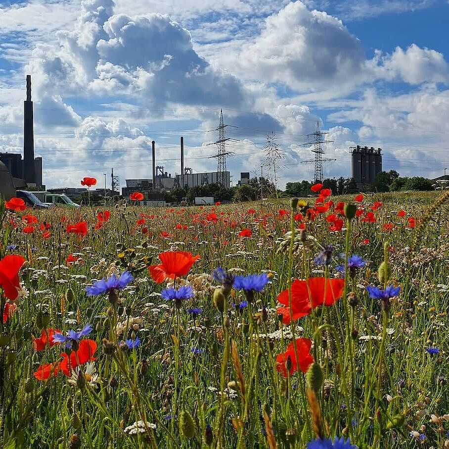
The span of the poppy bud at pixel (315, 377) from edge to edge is 1.4 centimeters.
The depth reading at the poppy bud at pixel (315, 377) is 63.3 centimeters.
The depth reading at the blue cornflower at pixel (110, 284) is 66.9 centimeters.
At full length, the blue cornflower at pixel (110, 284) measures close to 4.4 centimeters.
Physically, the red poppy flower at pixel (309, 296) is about 6.6 centimeters in length.
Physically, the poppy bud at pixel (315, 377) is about 2.6 centimeters in length.
